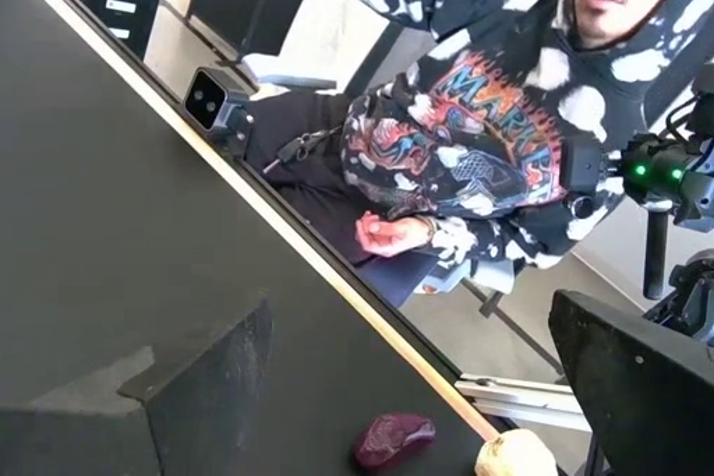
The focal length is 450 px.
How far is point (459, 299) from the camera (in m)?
2.062
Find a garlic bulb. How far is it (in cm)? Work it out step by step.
Location: (513, 455)
Endpoints: (480, 452), (550, 452)
Apparent span = 550 - 480 = 70 px
Real span ≈ 4.1 cm
Depth = focal length × real span / apparent span = 450 × 4.1 / 70 = 26.4 cm
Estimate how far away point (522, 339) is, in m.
2.094
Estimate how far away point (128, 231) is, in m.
0.283
